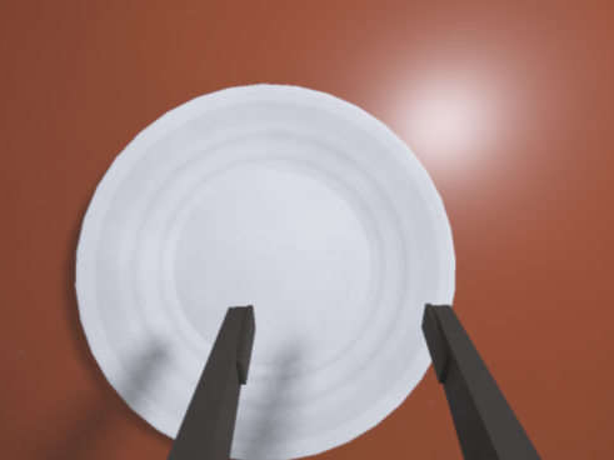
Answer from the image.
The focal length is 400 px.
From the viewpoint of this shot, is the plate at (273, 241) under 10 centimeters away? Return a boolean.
False
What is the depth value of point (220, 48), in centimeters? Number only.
22.3
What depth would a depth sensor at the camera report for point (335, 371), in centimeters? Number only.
22.4
